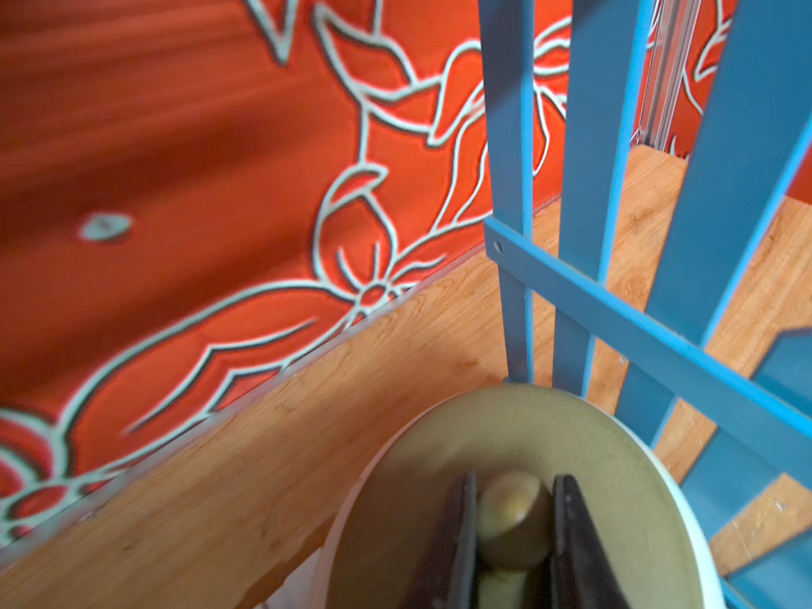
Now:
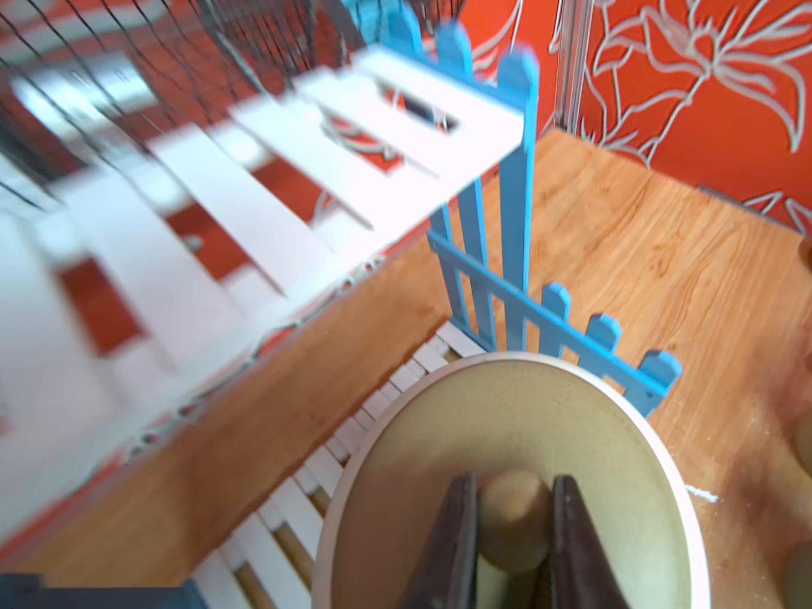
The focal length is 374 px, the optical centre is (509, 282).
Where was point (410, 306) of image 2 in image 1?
[444, 355]
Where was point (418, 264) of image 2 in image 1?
[461, 295]
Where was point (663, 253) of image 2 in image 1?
out of view
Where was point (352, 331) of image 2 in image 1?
[355, 387]
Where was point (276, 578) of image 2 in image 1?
out of view
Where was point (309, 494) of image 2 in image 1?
out of view
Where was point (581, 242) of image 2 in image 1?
hidden
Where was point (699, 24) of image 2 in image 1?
out of view
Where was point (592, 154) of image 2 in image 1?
hidden
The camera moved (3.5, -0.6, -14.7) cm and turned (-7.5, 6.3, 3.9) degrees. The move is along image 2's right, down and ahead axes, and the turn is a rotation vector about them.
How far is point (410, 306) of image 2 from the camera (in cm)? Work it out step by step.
Same point in image 1: (444, 355)
Lens distortion: small
Without the rotation = (444, 355) rotated by (7.5, -6.3, -3.9) degrees = (406, 312)
Disparity in y = 312 − 306 = 6 px, too small to triangulate
Depth ≈ 44.2 cm
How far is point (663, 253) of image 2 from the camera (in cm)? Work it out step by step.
Same point in image 1: out of view, so can't triangulate
Depth ≈ 49.0 cm
